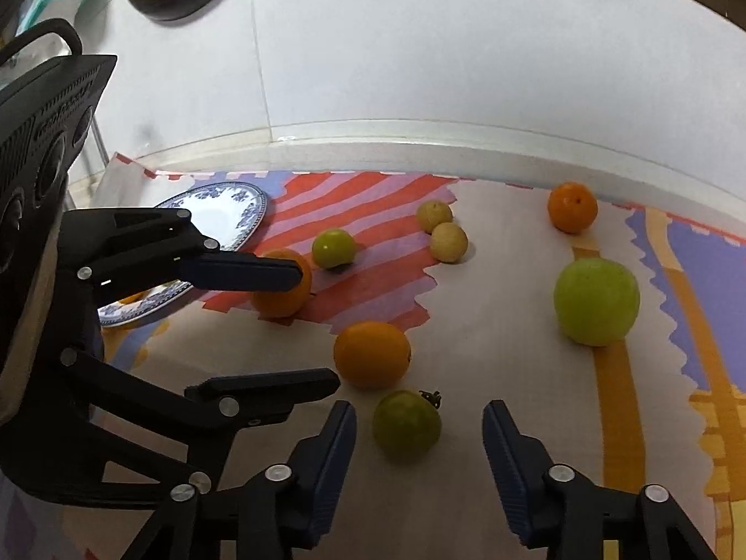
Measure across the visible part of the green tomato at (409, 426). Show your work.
Physical size ≈ 2.8 cm
Edges: (372, 426), (441, 426)
Apparent size = 441 - 372 = 69 px
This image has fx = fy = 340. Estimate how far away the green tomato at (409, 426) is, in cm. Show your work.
Distance = focal length · physical size / apparent size = 340 · 2.8 / 69 = 13.8 cm
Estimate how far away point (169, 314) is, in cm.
19.7
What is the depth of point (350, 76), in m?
0.256
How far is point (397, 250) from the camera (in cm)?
23.6
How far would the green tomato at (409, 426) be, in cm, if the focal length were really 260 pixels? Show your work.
Distance = focal length · physical size / apparent size = 260 · 2.8 / 69 = 10.6 cm
